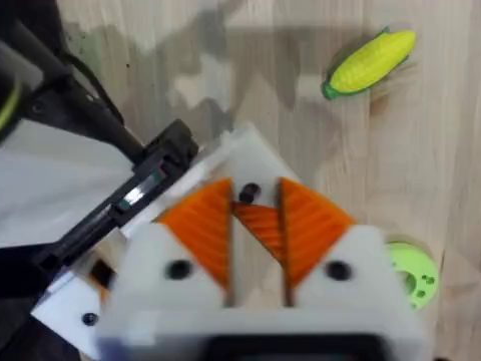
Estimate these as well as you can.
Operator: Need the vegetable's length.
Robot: It's about 94 mm long.
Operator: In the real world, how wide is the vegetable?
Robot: 35 mm or so.
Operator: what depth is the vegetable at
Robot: Its depth is about 323 mm.
